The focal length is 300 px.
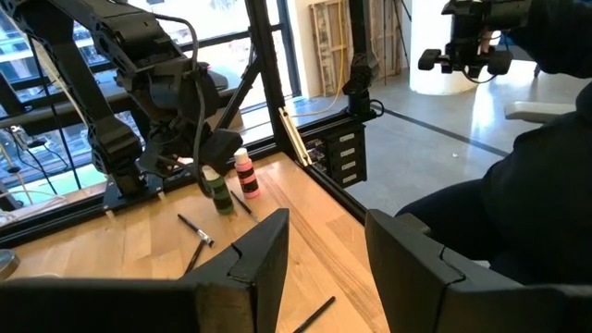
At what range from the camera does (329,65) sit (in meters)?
3.67

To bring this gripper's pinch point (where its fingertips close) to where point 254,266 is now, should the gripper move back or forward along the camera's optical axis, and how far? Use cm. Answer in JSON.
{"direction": "back", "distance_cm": 4.6}

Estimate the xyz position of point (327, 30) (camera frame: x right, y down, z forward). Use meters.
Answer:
(0.340, -1.630, 3.486)

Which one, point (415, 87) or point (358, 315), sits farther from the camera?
point (415, 87)

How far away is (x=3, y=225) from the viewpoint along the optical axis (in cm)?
61.4

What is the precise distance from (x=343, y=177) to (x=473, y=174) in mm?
1573

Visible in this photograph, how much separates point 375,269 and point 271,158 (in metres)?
0.66

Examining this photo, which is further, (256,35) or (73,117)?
(73,117)

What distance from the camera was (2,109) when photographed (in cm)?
90.1

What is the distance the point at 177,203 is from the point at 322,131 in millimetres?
397

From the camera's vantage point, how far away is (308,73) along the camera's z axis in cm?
365.1

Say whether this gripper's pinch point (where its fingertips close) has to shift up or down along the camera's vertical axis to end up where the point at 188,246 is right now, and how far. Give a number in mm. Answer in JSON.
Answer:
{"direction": "down", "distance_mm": 113}

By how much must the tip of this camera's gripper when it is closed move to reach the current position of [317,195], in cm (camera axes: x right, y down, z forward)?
(2.7, 3.2, 47.2)

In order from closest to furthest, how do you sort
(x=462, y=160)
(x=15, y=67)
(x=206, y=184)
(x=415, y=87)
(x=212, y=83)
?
(x=212, y=83) → (x=206, y=184) → (x=462, y=160) → (x=15, y=67) → (x=415, y=87)

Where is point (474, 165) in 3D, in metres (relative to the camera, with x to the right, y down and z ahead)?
(1.258, -0.031, 2.124)

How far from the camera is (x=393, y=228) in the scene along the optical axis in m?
0.09

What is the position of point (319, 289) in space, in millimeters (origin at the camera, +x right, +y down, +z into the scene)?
(28, 161, 398)

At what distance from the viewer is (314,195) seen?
583mm

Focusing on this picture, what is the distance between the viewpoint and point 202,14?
325.4 centimetres

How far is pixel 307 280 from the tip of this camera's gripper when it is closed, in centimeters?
33.4

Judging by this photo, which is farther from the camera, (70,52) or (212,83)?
(70,52)

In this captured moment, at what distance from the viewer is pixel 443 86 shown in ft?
10.94

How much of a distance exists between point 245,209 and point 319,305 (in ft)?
0.84

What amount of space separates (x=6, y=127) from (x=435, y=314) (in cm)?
125.5

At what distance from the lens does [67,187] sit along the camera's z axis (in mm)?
2106

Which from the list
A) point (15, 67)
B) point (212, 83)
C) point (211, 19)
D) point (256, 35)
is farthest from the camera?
point (211, 19)

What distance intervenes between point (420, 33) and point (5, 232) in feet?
12.01
